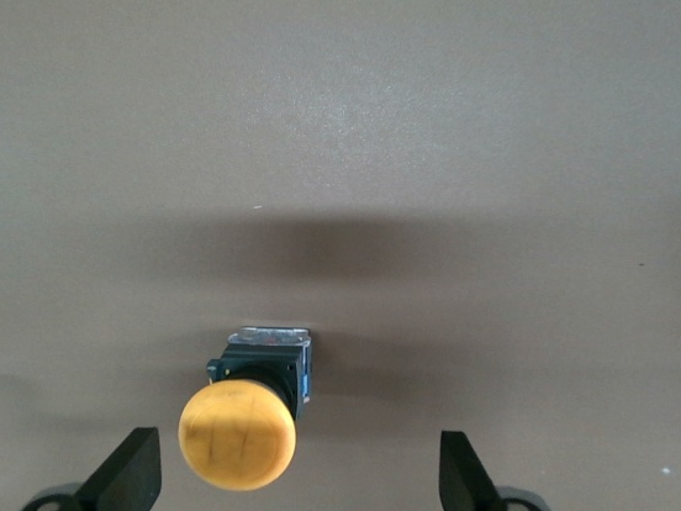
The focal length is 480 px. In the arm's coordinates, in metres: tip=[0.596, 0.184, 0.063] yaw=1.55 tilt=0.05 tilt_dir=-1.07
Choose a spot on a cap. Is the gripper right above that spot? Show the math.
Cap: pixel (237, 435)
Going straight down, the gripper lands at: (316, 383)
Error right in the picture ≈ -0.020 m
Error up in the picture ≈ 0.010 m, after correcting for the viewing angle (in raw pixels, the point is below the landing spot)
Picture right, in the arm's axes = (cos(yaw), sin(yaw)) = (cos(1.55), sin(1.55)) = (0.021, 1.000)
Picture up, in the arm's axes = (-sin(yaw), cos(yaw)) = (-1.000, 0.021)
Move = error right × picture right + error up × picture up = -0.020 × (0.021, 1.000) + 0.010 × (-1.000, 0.021) = (-0.010, -0.020) m
Goal = tip + move = (0.596, 0.184) + (-0.010, -0.020) = (0.586, 0.164) m
Distance to move = √((-0.010)² + (-0.020)²) = 0.022 m
Lined up (within 0.02 m)? 0.022 ≥ 0.02, so no
